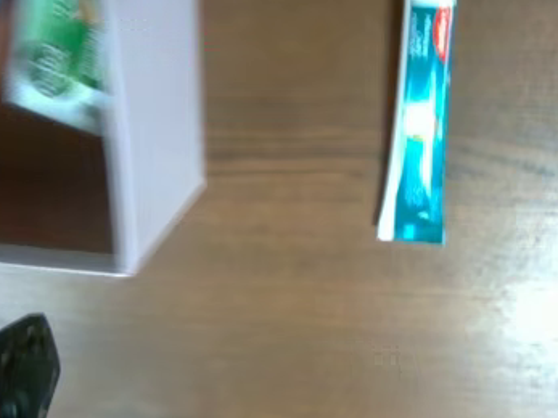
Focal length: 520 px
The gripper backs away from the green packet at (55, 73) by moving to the right.
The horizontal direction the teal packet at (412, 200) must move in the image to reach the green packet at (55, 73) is left.
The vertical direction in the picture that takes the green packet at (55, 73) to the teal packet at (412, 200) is down.
